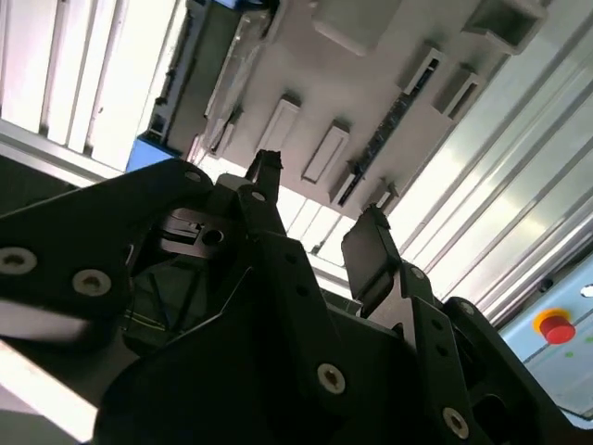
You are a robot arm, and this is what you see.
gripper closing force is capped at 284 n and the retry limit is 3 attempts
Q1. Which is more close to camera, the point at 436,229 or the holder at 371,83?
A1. The holder at 371,83

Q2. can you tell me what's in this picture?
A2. a black robot gripper is reaching over a grey board with several raised rectangular slots, set on a ridged metal surface with a red button on a panel off to the right.

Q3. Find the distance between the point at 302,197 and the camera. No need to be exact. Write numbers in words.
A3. Thirty-six centimetres

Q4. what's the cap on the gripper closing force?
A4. 284 n

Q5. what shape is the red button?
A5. round

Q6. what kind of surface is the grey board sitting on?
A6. a ridged, silvery metal surface

